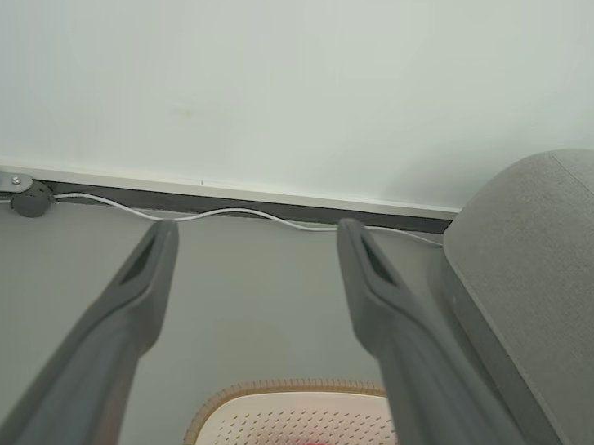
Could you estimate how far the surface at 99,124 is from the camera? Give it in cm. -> In camera coordinates, the surface at 99,124 has a depth of 55.7 centimetres.
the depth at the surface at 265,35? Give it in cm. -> Relative to the camera, the surface at 265,35 sits at a depth of 53.5 centimetres.
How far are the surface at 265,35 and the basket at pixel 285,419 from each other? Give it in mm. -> The segment joining the surface at 265,35 and the basket at pixel 285,419 has a length of 475 millimetres.
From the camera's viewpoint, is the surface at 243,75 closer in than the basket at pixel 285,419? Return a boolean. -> false
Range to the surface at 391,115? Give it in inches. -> From the viewpoint of this photo, the surface at 391,115 is 26.7 inches away.
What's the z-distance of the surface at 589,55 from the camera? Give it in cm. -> The surface at 589,55 is at a depth of 64.8 centimetres.
